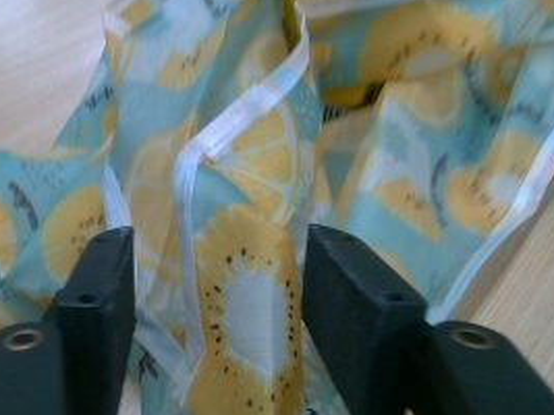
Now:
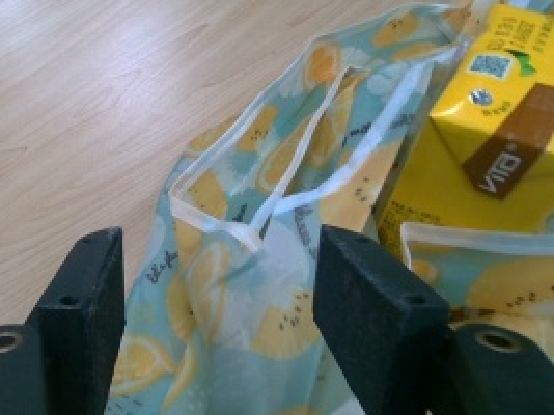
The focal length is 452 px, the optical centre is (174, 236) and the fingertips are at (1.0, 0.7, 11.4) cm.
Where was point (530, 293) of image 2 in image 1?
[404, 47]
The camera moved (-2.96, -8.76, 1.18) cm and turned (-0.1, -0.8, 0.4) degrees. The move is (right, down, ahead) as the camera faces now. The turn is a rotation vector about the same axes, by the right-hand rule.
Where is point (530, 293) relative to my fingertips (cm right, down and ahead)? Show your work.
Match in image 1: (404, 47)
Lens distortion: small
Without the rotation = (404, 47) rotated by (0.1, 0.8, -0.4) degrees = (411, 43)
Disparity in y = 43 - 293 = -250 px
Pixels from centre = 43 - 236 = -193 px
Depth = (focal length * move down - pixels from centre * move ahead) / disparity = (452 * (-8.76) - (-193) * 1.18) / (-250) = (-3959.52 - (-227.74)) / (-250) = -3731.78 / (-250) = 14.9 cm
Right of the camera: about 11.9 cm
Down from the camera: about 1.9 cm
Offset = (right, down, depth) - fingertips = (11.9, 1.9, 14.9) - (1.0, 0.7, 11.4) = (10.9, 1.2, 3.5) cm
Would closing now pinch that exact spot? no
